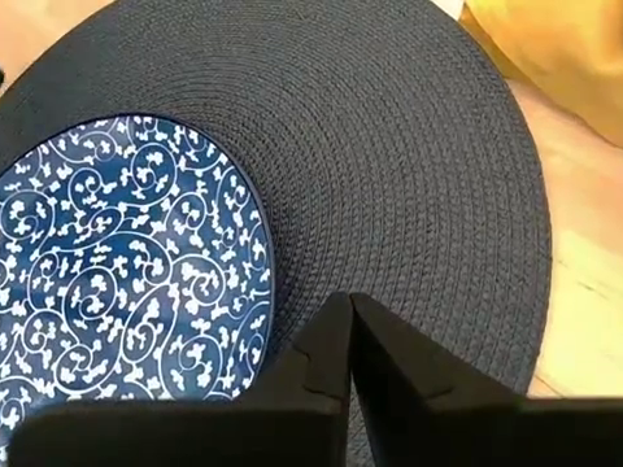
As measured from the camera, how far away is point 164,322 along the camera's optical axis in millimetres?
207

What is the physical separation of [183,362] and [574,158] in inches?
8.05

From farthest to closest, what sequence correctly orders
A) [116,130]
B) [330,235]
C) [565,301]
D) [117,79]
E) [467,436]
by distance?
[117,79] > [116,130] > [330,235] > [565,301] > [467,436]

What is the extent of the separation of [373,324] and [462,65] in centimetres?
18.2

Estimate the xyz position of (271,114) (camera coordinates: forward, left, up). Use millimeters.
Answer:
(239, 23, 68)

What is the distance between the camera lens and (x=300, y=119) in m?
0.233

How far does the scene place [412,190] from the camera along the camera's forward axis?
0.203 meters

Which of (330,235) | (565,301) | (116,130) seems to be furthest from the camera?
(116,130)

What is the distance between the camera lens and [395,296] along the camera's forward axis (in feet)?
0.620

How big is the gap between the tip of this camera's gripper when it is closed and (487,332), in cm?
9.4

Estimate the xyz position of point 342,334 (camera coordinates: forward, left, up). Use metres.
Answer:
(0.079, -0.006, -0.019)

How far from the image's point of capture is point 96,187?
0.246 meters

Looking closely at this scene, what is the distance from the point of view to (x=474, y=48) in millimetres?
218

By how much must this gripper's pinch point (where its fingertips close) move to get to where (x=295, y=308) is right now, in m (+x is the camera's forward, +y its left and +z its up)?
(0.089, 0.017, -0.016)

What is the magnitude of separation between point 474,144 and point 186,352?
6.69 inches

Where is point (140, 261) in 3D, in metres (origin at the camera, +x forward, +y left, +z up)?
(0.223, 0.091, -0.015)

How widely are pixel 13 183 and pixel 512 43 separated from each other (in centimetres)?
28.7

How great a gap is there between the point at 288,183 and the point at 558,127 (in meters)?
0.133

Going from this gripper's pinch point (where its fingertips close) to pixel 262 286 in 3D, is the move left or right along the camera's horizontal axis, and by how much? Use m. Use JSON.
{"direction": "left", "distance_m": 0.031}

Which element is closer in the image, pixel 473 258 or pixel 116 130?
pixel 473 258

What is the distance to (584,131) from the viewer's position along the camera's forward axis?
196mm

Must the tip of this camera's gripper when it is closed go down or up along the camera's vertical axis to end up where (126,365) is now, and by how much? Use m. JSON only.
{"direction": "down", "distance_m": 0.046}

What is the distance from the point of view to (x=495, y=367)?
17.0 cm

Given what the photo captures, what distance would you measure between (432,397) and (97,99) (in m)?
0.298

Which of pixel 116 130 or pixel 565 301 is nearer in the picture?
pixel 565 301

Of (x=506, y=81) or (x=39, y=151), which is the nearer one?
(x=506, y=81)

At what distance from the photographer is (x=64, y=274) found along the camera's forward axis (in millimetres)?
232
